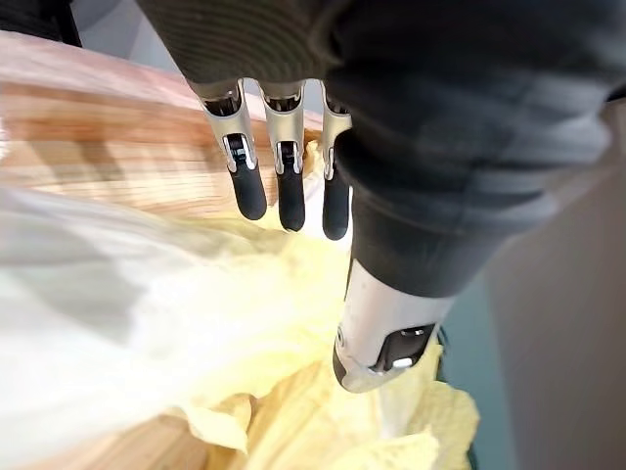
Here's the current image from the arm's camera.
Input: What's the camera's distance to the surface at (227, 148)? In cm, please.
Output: Estimated at 14.3 centimeters.
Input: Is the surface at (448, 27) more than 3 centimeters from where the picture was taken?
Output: Yes
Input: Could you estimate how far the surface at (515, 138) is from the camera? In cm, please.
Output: Around 4.9 centimeters.
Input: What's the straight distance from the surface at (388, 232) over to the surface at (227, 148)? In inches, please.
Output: Straight line: 4.2 inches.
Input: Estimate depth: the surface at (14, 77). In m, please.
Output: 0.098 meters or so.
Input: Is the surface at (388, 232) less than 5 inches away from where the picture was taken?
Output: Yes
